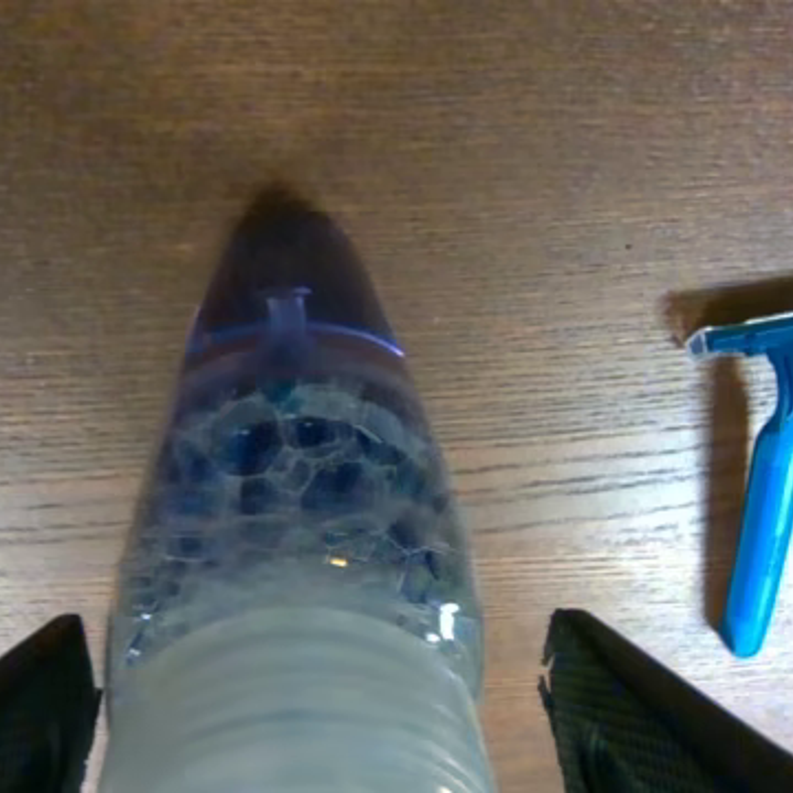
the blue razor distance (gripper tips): 14.6 cm.
